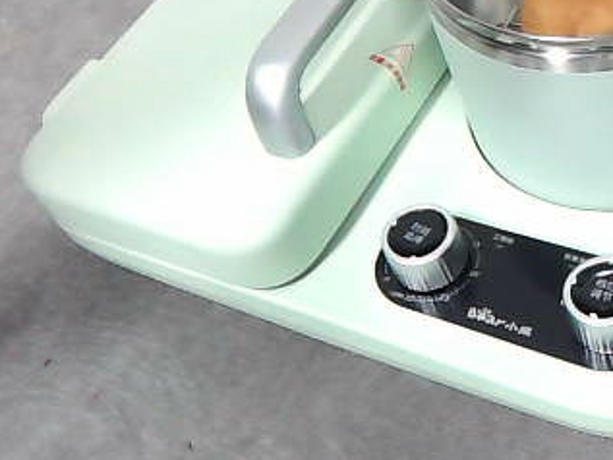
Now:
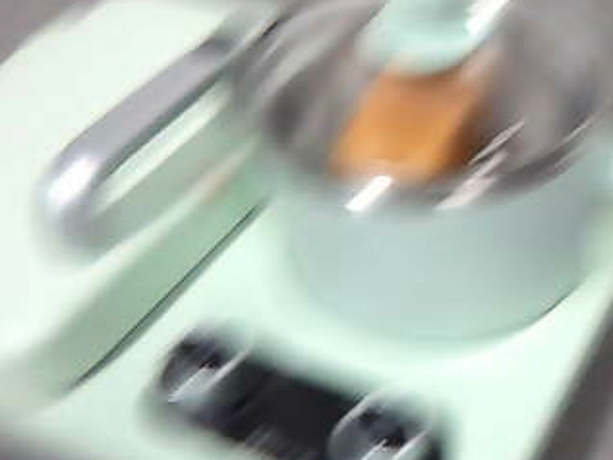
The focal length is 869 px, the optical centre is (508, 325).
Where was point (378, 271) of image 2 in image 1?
[579, 132]
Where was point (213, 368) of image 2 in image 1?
[425, 250]
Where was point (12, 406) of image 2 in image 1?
[253, 305]
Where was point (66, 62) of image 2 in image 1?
out of view
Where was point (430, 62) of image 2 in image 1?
out of view
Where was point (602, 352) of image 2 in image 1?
out of view
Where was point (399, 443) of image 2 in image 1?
out of view
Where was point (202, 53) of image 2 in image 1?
out of view
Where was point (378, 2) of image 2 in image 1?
out of view
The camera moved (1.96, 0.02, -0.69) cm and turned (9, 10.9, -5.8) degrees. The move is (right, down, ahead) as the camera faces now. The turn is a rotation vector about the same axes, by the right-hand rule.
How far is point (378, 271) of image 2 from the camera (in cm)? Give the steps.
Match in image 1: (579, 132)
Lens distortion: small
Corrected for the turn = (579, 132) rotated by (-9, -10.9, 5.8) degrees = (425, 271)
Parallax in x = 425 − 378 = 47 px
Pixels from centre = 425 − 508 = -83 px
Depth = (focal length × move right − pixels from centre × move ahead) / parallax = (869 × 1.96 − (-83) × (-0.69)) / 47 = (1703.24 − 57.27) / 47 = 1645.97 / 47 = 35.0 cm
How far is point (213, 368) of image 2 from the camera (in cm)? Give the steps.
Match in image 1: (425, 250)
Lens distortion: small
Corrected for the turn = (425, 250) rotated by (-9, -10.9, 5.8) degrees = (255, 370)
Parallax in x = 255 − 213 = 42 px
Pixels from centre = 255 − 508 = -253 px
Depth = (focal length × move right − pixels from centre × move ahead) / parallax = (869 × 1.96 − (-253) × (-0.69)) / 42 = (1703.24 − 174.57) / 42 = 1528.67 / 42 = 36.4 cm
